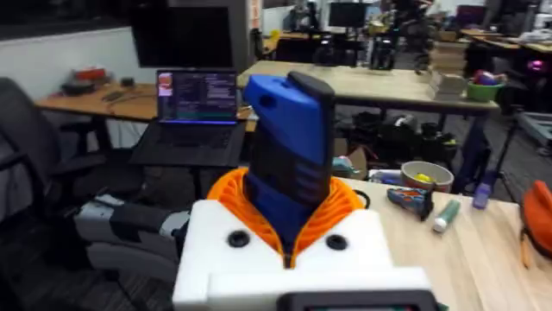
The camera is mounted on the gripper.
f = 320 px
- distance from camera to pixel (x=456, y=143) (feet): 8.1
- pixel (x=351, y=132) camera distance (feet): 9.0
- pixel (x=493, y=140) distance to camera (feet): 10.8
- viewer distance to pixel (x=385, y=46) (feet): 8.9
